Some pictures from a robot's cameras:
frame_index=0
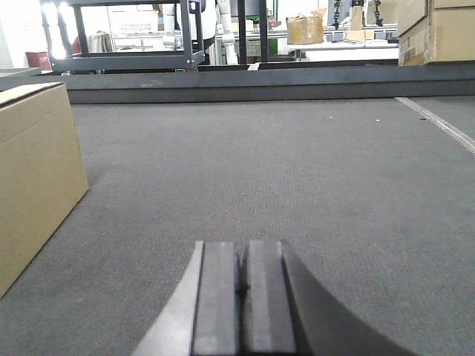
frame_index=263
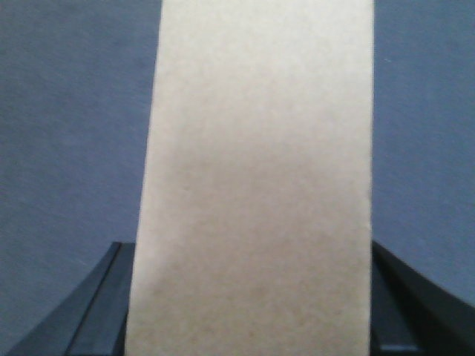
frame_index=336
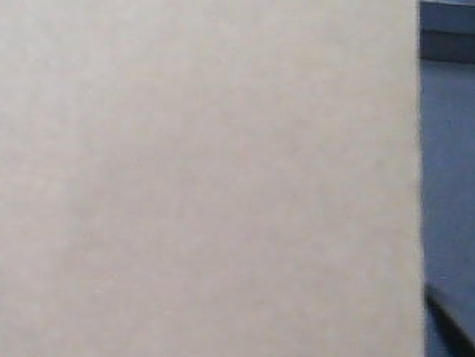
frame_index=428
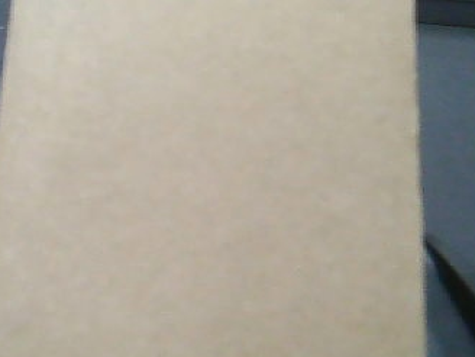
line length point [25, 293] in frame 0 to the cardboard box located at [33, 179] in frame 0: 12 centimetres.
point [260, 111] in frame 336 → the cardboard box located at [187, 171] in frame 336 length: 1 centimetre.
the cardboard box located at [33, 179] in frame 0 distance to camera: 39 centimetres.
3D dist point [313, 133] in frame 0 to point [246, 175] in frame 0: 23 centimetres.
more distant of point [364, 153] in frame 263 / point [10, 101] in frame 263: Point [10, 101] in frame 263.
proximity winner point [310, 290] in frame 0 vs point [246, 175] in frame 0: Point [310, 290] in frame 0.
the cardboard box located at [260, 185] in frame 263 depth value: 8 centimetres.
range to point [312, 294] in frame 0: 9 centimetres.
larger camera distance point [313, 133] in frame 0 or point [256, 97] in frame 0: Point [256, 97] in frame 0.
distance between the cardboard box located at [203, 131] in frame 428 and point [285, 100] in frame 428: 1 centimetre.
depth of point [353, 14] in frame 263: 8 centimetres.
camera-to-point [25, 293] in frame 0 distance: 33 centimetres.
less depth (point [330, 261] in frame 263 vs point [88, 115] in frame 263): Point [330, 261] in frame 263.
